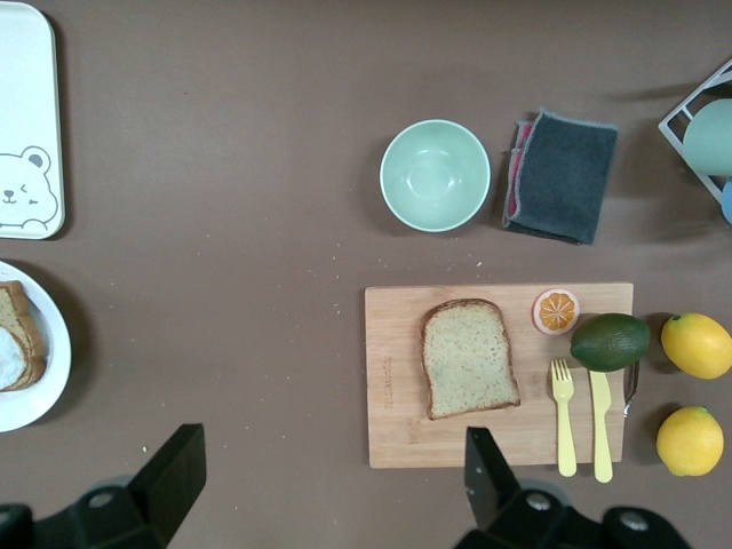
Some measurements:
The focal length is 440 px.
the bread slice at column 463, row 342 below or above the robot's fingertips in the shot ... above
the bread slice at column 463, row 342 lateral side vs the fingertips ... right
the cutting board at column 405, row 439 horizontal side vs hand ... right
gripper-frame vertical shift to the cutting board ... 196mm down
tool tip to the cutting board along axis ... 384mm
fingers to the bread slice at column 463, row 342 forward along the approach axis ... 377mm
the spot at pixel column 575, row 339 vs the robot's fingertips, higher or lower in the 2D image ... higher
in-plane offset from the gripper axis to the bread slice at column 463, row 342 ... 132mm right, 66mm down
